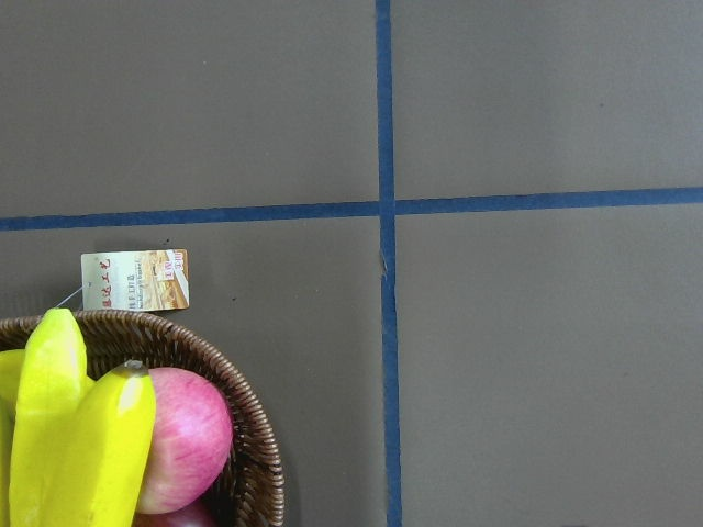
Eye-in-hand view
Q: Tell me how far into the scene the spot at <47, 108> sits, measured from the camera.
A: 0.381 m from the camera.
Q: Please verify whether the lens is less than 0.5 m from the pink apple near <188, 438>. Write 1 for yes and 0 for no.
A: 1
